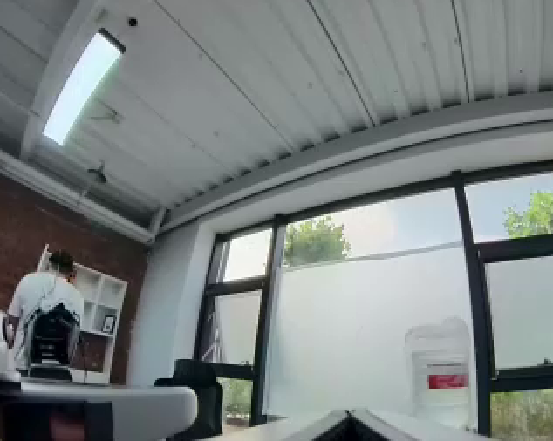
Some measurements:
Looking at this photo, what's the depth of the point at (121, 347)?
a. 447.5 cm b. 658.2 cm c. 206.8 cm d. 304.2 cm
d.
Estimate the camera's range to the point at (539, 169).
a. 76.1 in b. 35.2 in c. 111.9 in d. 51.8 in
d.
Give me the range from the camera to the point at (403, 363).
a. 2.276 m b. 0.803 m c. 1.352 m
c.
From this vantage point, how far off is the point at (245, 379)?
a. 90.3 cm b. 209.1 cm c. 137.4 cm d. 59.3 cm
b.
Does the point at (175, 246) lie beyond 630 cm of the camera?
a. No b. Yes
a.
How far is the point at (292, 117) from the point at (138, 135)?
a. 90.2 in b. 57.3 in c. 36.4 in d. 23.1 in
b.
